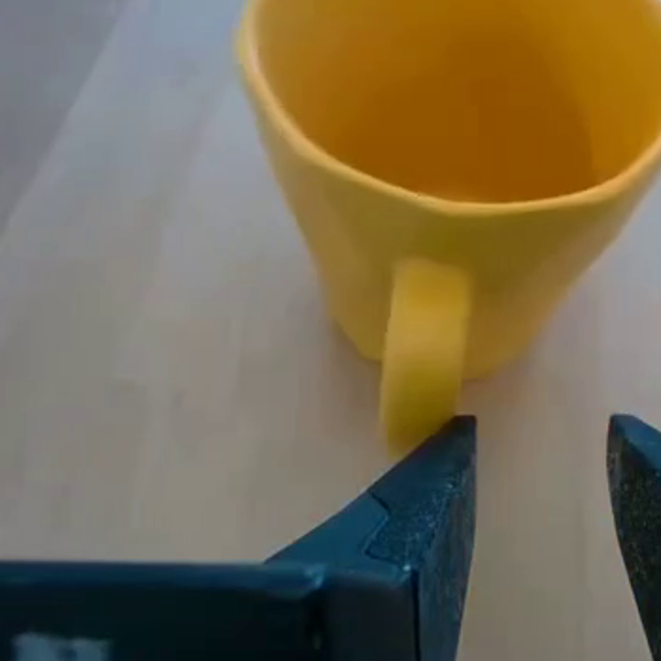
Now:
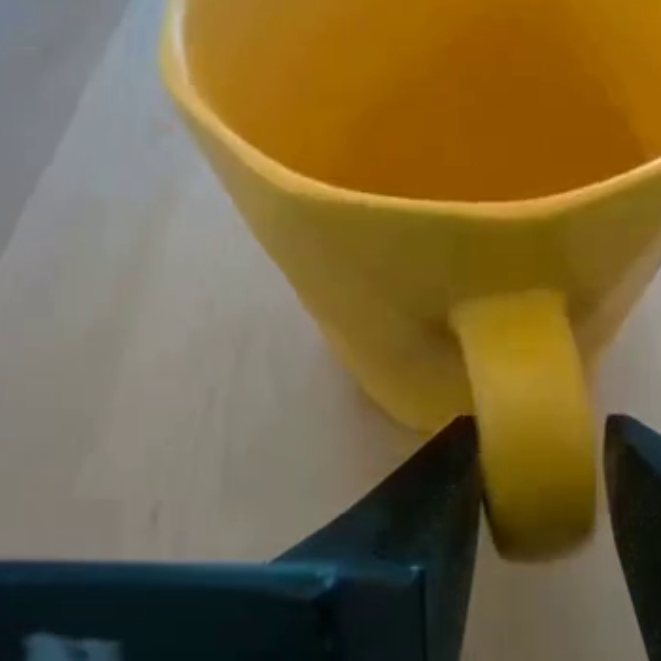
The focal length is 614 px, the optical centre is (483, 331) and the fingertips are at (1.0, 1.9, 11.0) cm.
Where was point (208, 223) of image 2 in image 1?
[234, 156]
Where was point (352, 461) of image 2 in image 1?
[327, 383]
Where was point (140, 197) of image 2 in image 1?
[174, 124]
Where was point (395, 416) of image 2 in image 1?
[361, 350]
